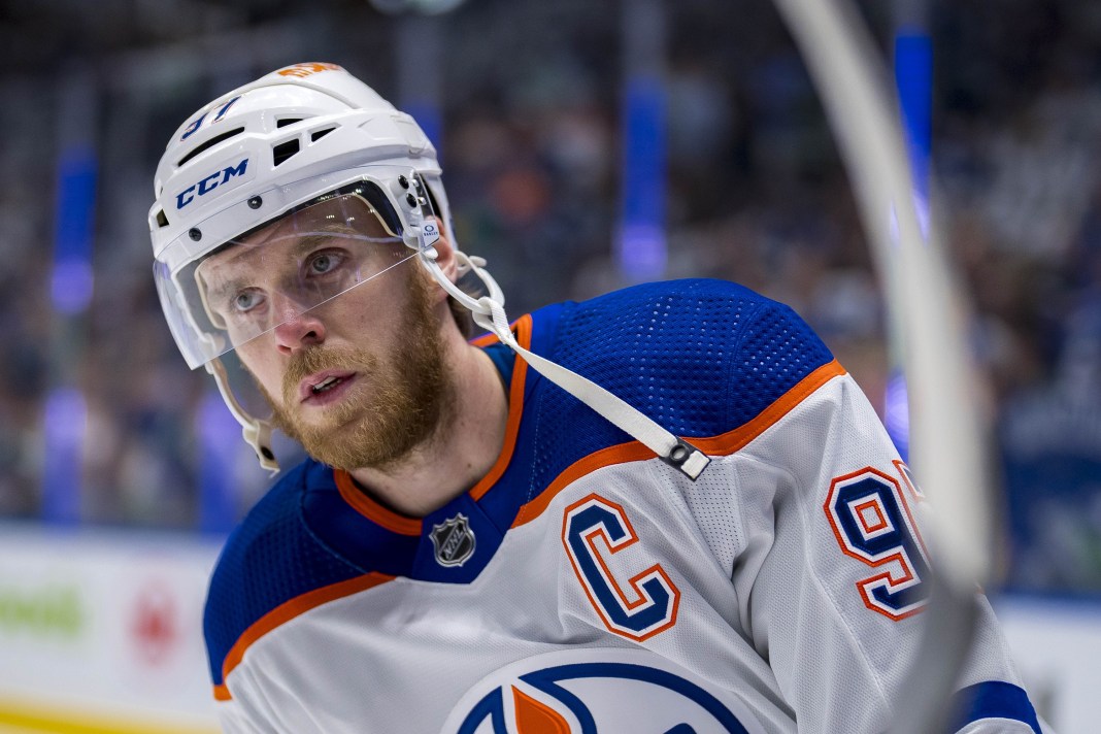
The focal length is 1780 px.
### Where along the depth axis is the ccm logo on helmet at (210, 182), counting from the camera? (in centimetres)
Around 116.3 centimetres

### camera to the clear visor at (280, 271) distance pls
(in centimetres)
Around 117.2 centimetres

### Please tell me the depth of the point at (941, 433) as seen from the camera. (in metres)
Around 0.652 metres

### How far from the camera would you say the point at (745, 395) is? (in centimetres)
Around 110.0 centimetres

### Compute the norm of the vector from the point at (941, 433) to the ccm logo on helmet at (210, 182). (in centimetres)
Around 64.5 centimetres

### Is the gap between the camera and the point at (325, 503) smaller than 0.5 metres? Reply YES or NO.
NO

